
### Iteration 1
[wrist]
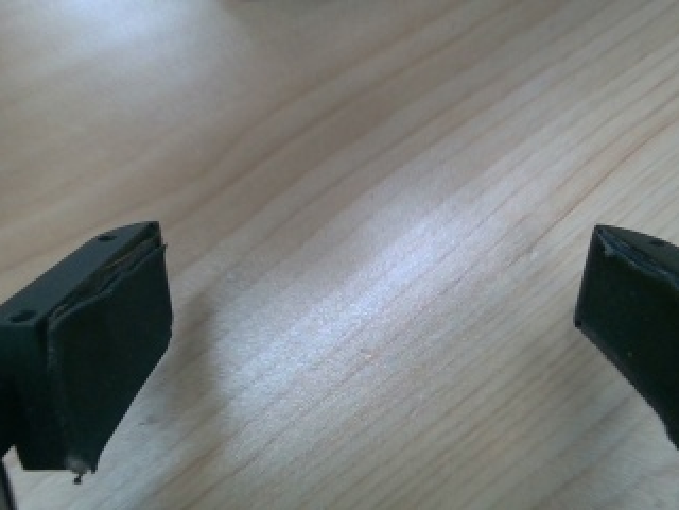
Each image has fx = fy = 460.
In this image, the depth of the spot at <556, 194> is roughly 127 millimeters.
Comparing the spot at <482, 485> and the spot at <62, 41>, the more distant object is the spot at <62, 41>.
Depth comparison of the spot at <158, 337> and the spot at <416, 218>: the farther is the spot at <416, 218>.

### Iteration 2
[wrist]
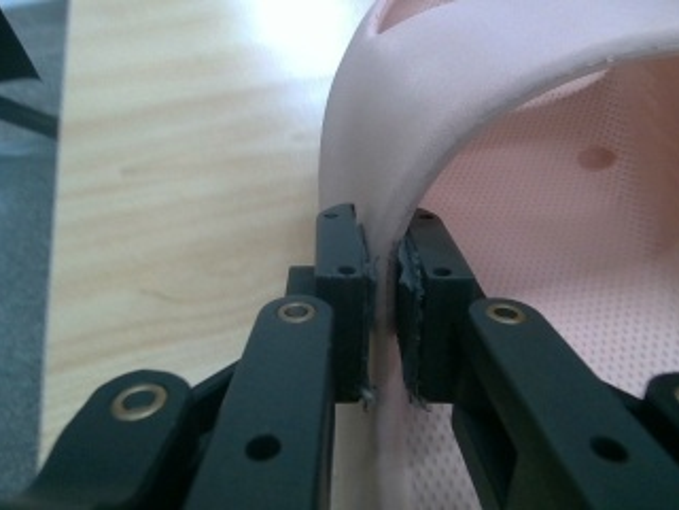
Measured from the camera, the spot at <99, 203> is 188 millimeters away.
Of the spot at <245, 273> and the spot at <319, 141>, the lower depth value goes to the spot at <245, 273>.
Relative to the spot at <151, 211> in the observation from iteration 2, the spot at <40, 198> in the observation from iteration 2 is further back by 897 millimeters.
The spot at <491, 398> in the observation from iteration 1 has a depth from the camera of 105 millimeters.
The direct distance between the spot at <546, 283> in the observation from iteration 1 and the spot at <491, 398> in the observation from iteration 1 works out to 33 millimeters.
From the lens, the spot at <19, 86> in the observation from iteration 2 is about 1188 millimeters away.
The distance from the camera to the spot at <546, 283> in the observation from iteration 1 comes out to 117 millimeters.
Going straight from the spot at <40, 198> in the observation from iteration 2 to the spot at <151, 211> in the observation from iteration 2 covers 1099 millimeters.
